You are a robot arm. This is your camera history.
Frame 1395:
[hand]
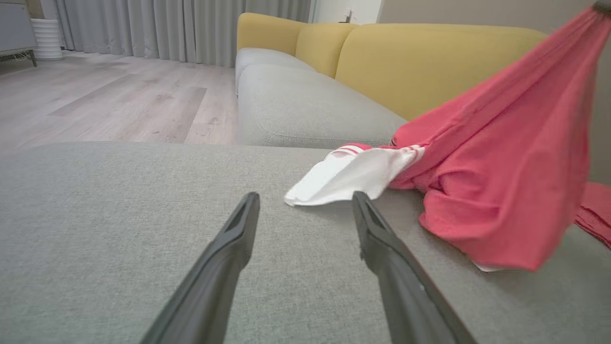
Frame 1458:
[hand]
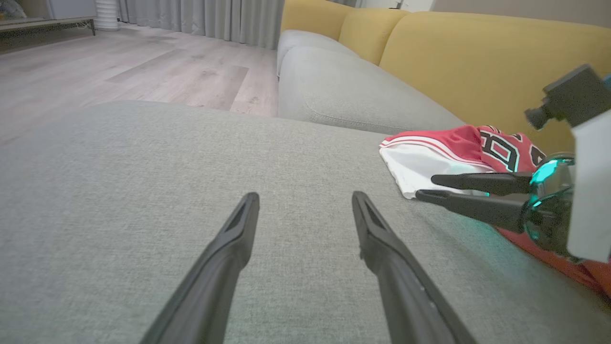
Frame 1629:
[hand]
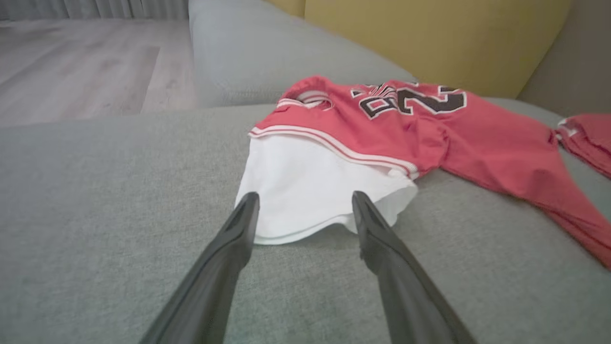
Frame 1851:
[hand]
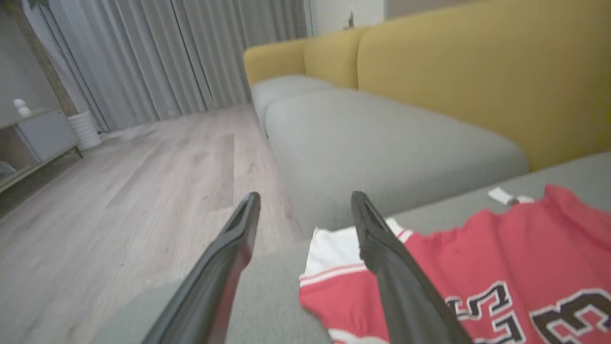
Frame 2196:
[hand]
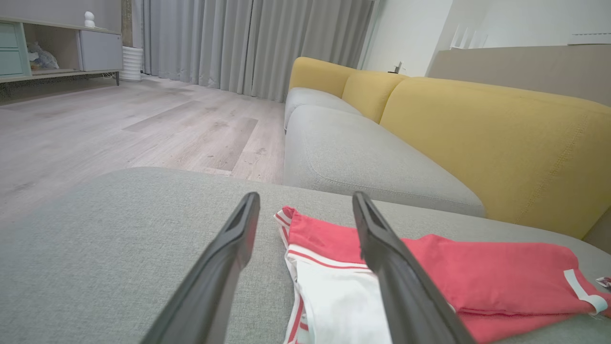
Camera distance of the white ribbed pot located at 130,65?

around 2472 mm

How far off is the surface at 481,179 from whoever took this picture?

around 744 mm

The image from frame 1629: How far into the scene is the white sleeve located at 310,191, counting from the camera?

around 173 mm

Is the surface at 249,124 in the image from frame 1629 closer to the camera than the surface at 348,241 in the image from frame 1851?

yes

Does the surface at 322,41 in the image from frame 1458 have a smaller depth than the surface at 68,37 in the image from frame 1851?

yes

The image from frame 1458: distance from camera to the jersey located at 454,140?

around 276 mm

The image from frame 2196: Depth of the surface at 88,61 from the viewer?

around 1823 mm

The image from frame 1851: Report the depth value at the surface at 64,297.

around 761 mm

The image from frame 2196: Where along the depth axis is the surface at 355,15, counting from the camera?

around 3121 mm

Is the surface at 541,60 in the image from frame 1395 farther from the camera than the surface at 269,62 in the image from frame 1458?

no

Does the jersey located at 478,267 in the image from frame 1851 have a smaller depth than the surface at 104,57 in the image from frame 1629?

yes

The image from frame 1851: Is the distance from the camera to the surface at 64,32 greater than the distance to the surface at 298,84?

yes

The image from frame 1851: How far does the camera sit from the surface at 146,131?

around 2726 mm

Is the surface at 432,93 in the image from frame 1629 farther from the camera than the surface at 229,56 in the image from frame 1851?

no

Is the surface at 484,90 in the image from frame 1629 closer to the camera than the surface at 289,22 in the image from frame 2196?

yes

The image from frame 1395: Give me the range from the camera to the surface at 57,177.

around 236 mm

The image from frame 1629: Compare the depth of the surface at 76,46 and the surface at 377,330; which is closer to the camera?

the surface at 377,330

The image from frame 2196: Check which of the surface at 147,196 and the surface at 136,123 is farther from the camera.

the surface at 136,123

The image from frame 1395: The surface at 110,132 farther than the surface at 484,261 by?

around 891 mm

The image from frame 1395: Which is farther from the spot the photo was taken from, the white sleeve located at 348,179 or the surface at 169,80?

the surface at 169,80

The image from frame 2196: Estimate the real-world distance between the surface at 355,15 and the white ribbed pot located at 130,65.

around 2865 mm

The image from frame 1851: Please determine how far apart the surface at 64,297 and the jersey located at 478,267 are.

around 1190 mm

